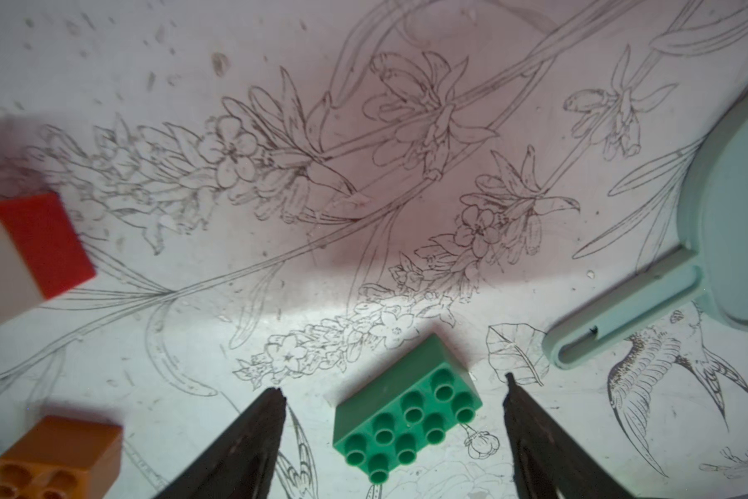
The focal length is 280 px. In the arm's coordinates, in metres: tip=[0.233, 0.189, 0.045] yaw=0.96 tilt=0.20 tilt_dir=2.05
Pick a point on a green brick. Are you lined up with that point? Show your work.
Green brick: pixel (400, 414)
Going straight down, the gripper lands at: (386, 333)
Gap right in the image ~ 0.005 m
Gap up in the image ~ -0.027 m
Image right, in the arm's axes = (cos(yaw), sin(yaw)) = (cos(0.96), sin(0.96)) = (0.574, 0.819)
Image up, in the arm's axes = (-sin(yaw), cos(yaw)) = (-0.819, 0.574)
Move = gap right * image right + gap up * image up = 0.005 * (0.574, 0.819) + (-0.027) * (-0.819, 0.574) = (0.025, -0.011) m
New position = tip + move = (0.233, 0.189) + (0.025, -0.011) = (0.258, 0.178) m
Distance to move = sqrt(0.025**2 + (-0.011)**2) = 0.027 m
Lined up (within 0.02 m)? 0.027 >= 0.02, so no
